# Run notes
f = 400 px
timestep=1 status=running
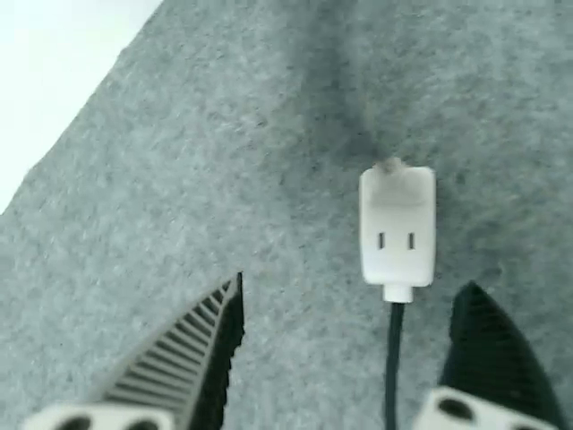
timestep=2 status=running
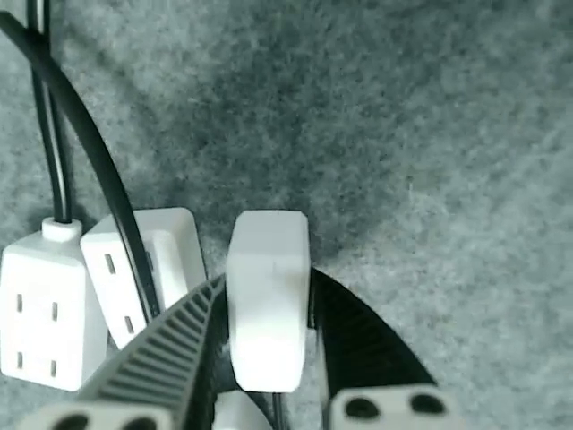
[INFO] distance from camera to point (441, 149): 11.9cm
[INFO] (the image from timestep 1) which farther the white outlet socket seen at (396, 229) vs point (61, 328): point (61, 328)
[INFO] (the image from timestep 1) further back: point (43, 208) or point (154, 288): point (43, 208)
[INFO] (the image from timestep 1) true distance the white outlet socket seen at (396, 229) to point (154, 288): 14.3cm
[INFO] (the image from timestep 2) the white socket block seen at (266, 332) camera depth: 11.2cm
